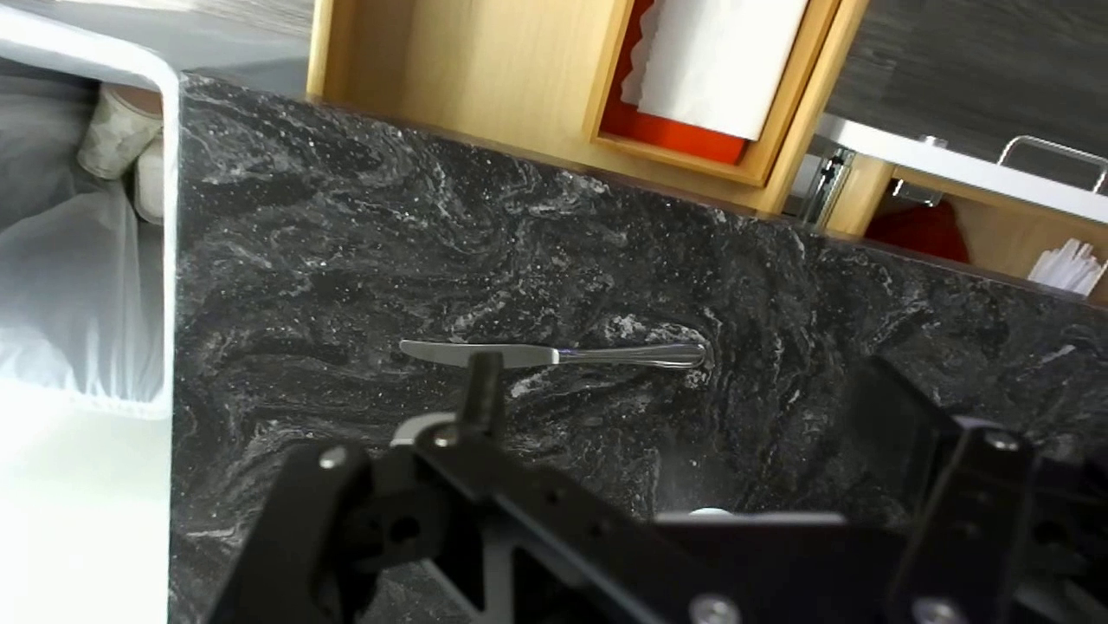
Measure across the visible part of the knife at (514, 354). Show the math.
Actual size ≈ 22.7 cm
Edge pixels: (405, 353), (705, 358)
Apparent size = √((705 − 405)² + (358 − 353)²) = 300 px
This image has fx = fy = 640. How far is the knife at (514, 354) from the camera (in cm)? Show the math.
Depth = focal length × actual size / apparent size = 640 × 22.7 / 300 = 48.4 cm
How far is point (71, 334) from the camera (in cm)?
74.7
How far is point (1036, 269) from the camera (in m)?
0.629
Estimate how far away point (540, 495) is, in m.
0.092
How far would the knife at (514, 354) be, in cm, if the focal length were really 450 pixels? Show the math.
Depth = focal length × actual size / apparent size = 450 × 22.7 / 300 = 34.0 cm
